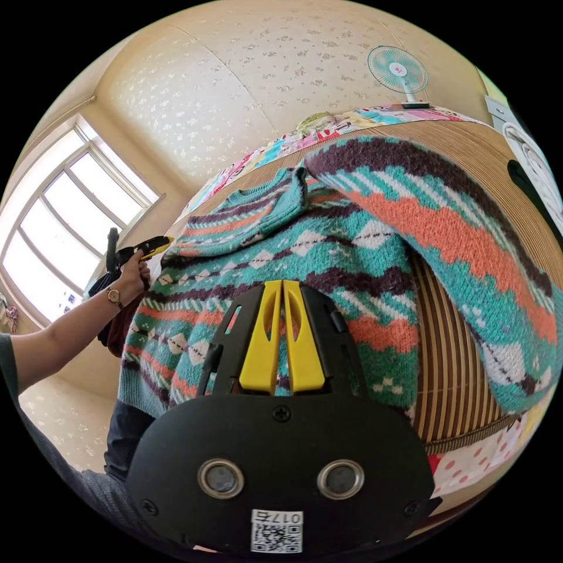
- The spot at pixel <398, 225> — depth?
- 102 mm
- The spot at pixel <166, 336> — depth?
- 228 mm
- The spot at pixel <380, 168> — depth?
- 91 mm
- The spot at pixel <263, 172> — depth?
- 582 mm
